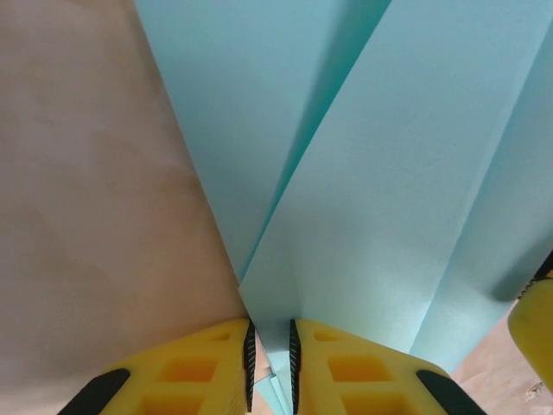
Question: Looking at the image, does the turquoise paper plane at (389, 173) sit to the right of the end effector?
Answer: yes

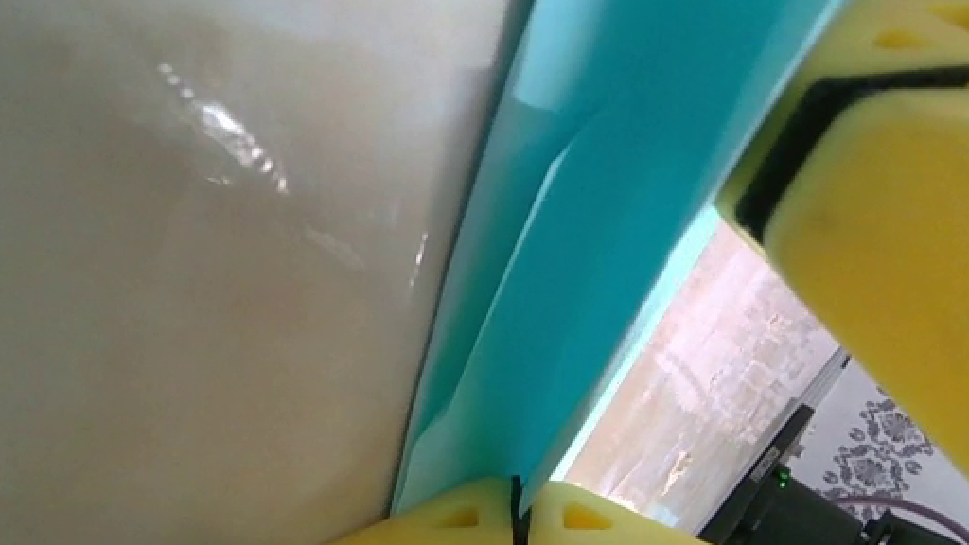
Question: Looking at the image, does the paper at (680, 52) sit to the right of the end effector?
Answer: yes

